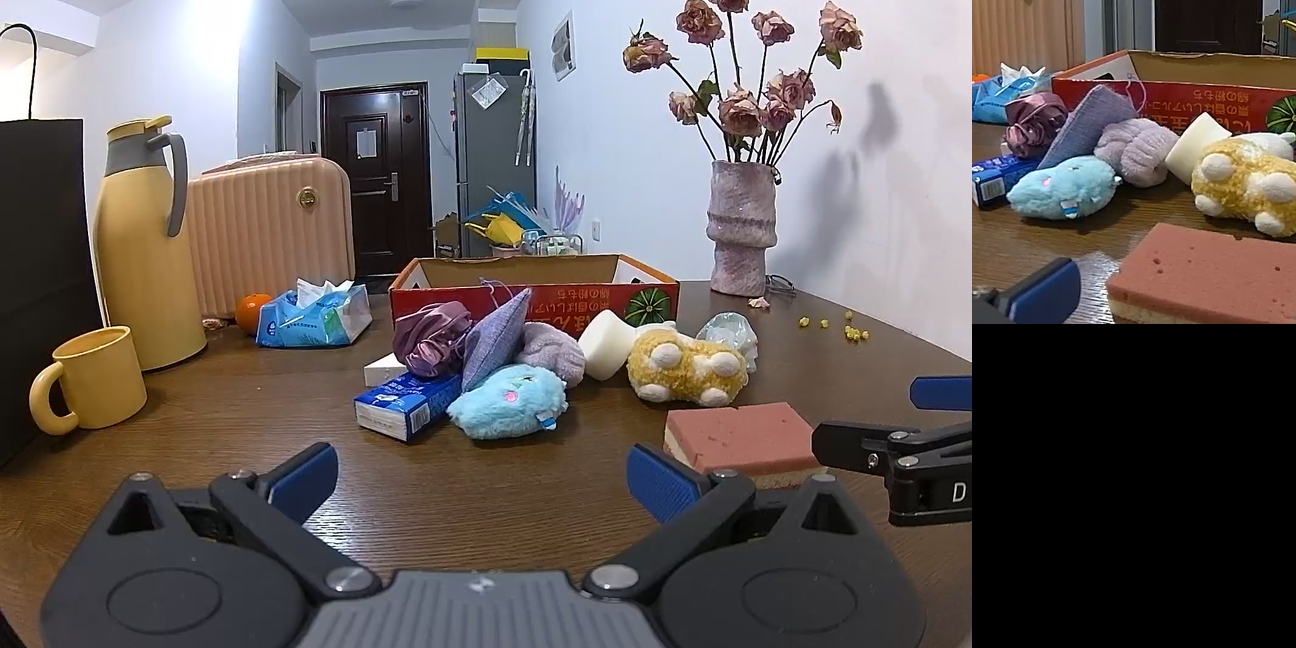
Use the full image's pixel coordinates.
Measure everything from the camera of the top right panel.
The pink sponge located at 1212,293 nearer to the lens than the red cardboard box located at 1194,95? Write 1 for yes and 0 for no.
1
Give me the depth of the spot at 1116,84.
About 504 millimeters from the camera.
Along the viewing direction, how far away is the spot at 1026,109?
Around 405 millimeters.
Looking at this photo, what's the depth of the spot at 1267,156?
I'd estimate 322 millimeters.
